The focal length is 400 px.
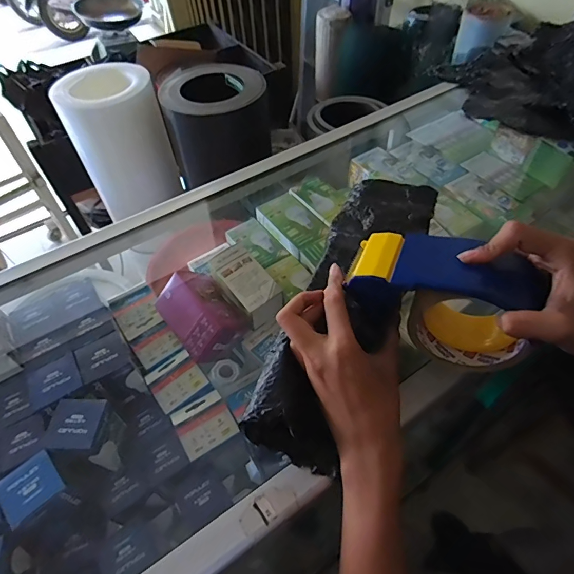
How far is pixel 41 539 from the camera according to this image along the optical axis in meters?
0.41

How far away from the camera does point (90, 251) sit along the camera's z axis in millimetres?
519

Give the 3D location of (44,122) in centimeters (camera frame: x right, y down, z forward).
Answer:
(-85.8, -58.2, 142.2)

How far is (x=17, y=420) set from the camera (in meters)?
0.43

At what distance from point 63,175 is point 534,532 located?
1911 mm

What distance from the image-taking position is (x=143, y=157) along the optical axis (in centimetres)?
101.1

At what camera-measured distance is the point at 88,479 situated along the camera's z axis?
0.44m

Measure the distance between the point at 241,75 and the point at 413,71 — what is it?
0.67 metres

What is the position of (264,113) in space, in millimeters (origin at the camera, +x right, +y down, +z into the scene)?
(-55, -430, 996)

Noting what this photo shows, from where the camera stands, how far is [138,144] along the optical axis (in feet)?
3.24

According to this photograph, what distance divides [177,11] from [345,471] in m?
2.45

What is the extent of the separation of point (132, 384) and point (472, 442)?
1131 mm

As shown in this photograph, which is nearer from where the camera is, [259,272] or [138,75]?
[259,272]

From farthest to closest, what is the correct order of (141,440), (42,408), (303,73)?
(303,73), (141,440), (42,408)

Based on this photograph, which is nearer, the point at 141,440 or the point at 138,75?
the point at 141,440

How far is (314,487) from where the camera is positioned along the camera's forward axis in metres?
0.30

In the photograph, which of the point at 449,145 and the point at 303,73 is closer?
the point at 449,145

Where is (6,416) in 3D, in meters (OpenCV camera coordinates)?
(-0.303, 0.140, 0.434)

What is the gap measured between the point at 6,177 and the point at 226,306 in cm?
169.3

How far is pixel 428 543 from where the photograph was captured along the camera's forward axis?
1.19m

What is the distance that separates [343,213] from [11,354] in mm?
399

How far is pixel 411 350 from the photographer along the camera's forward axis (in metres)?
0.35

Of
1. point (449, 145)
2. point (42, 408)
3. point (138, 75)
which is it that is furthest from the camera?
point (138, 75)
